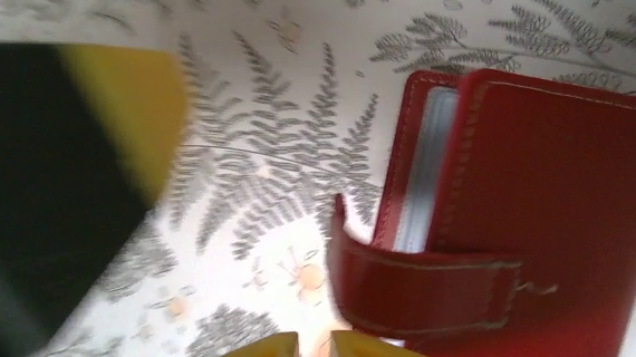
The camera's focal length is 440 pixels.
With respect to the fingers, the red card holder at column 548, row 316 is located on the right.
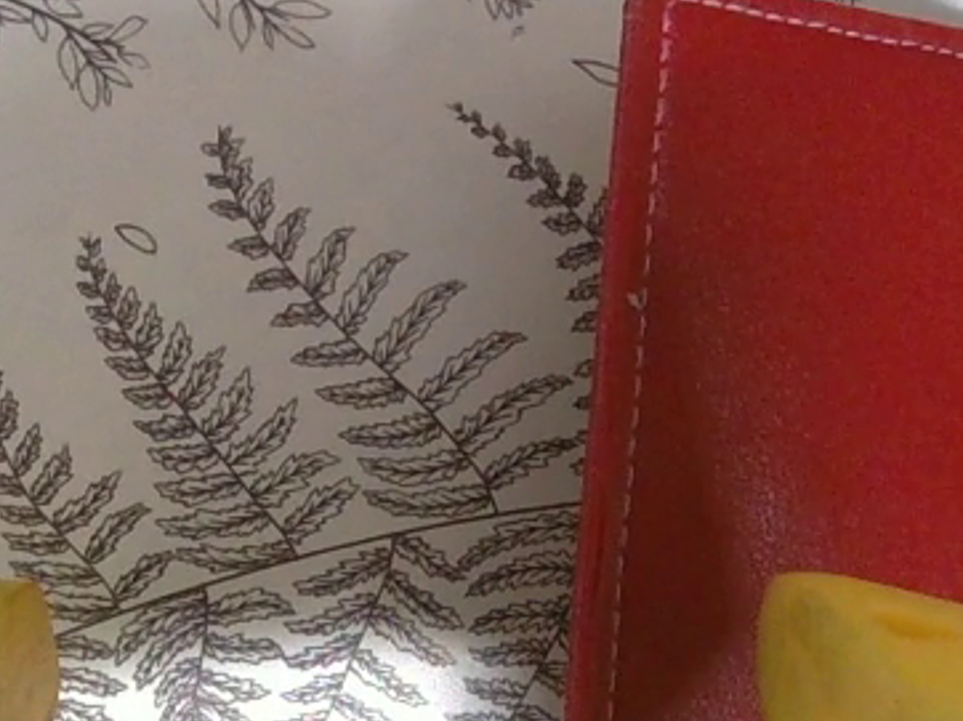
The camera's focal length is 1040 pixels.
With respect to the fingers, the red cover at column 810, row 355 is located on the right.
